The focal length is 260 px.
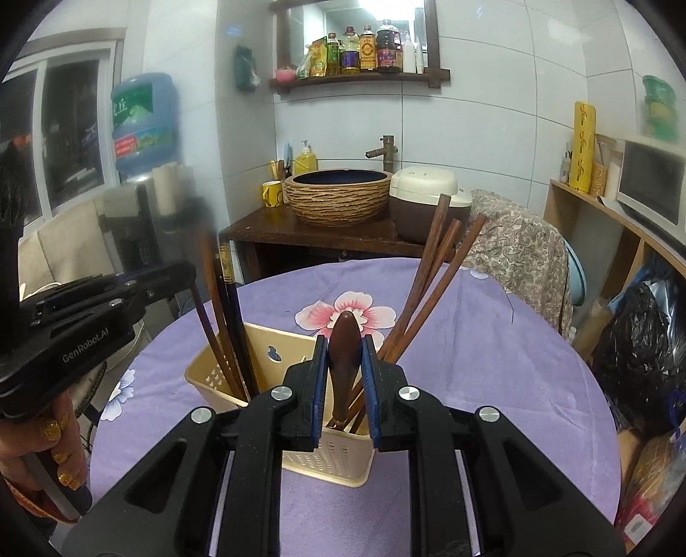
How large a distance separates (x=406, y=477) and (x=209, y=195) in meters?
1.045

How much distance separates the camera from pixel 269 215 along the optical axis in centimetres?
100.1

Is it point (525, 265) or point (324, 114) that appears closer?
point (525, 265)

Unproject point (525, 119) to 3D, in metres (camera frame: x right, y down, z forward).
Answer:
(0.766, -0.661, 0.761)

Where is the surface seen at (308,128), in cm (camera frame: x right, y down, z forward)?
(-16.2, -67.4, 105.9)

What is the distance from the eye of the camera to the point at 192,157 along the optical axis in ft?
2.718

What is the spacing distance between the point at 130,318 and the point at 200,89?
3.327ft

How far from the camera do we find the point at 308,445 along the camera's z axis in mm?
65

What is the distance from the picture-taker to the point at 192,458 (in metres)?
0.046

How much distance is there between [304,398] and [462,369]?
324mm

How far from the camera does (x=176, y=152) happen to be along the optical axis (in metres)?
0.794

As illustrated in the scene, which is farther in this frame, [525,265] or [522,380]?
[525,265]

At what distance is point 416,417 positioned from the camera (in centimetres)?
6.8

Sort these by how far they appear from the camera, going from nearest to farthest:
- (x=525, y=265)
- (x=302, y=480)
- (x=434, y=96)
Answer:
(x=302, y=480) < (x=525, y=265) < (x=434, y=96)

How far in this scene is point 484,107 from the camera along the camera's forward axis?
804 millimetres

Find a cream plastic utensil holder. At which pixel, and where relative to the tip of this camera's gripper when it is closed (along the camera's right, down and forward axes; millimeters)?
(275,347), offset (-59, 23, 82)

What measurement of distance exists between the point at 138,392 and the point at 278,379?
27.7cm

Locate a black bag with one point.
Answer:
(635, 343)

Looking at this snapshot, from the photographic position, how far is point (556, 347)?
33.0 cm
